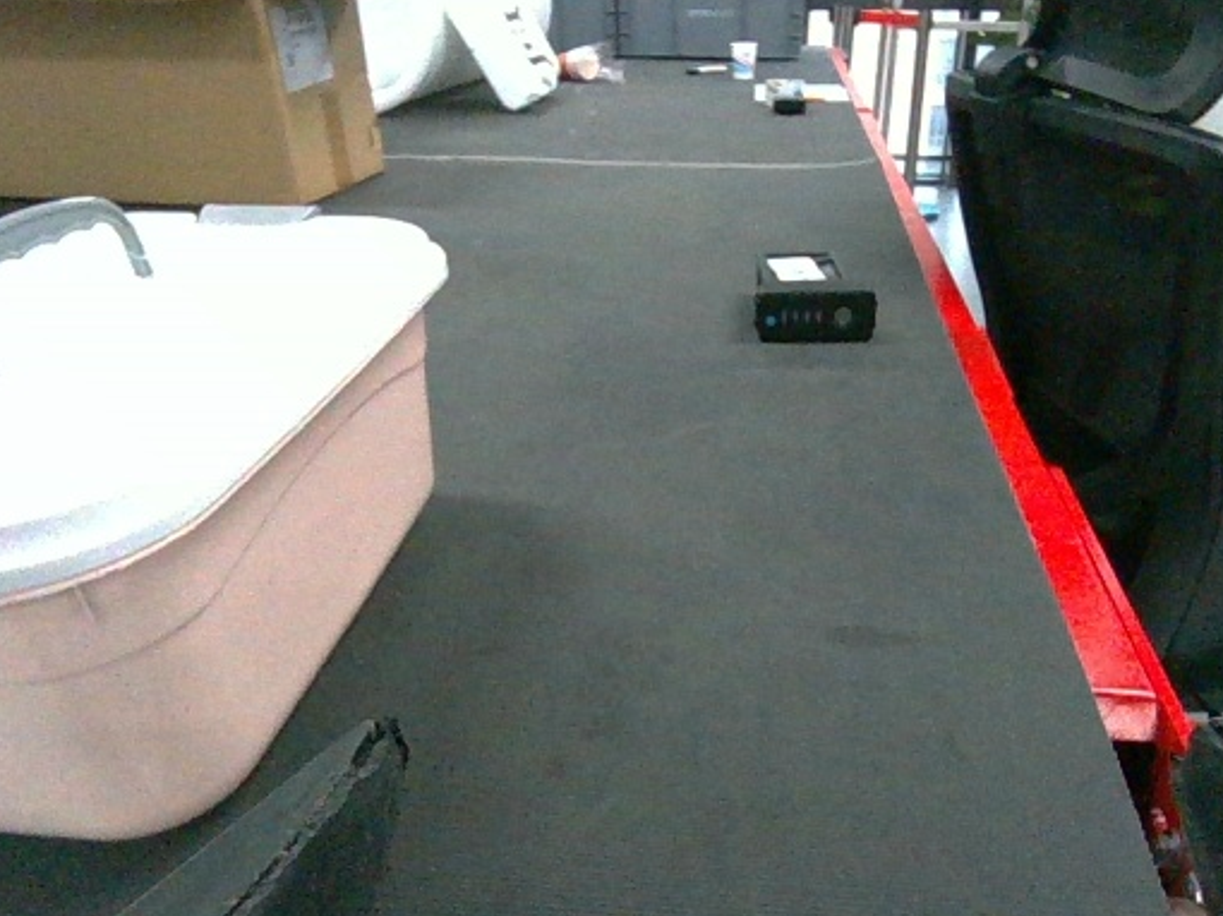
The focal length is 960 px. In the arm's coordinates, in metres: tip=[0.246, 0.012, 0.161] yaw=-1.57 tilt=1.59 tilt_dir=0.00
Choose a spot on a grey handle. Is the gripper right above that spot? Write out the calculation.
Grey handle: at (39, 224)
Where the gripper would land: below the image
Error right in the image ≈ -0.273 m
Error up in the image ≈ 0.304 m
Image right, in the arm's axes = (cos(yaw), sin(yaw)) = (cos(-1.57), sin(-1.57)) = (0.001, -1.000)
Image up, in the arm's axes = (-sin(yaw), cos(yaw)) = (1.000, 0.001)
Move = error right × image right + error up × image up = -0.273 × (0.001, -1.000) + 0.304 × (1.000, 0.001) = (0.304, 0.273) m
Target = tip + move = (0.246, 0.012) + (0.304, 0.273) = (0.550, 0.285) m
Length of the move = √(0.304² + 0.273²) = 0.409 m
Lined up (within 0.02 m)? 0.409 ≥ 0.02, so no
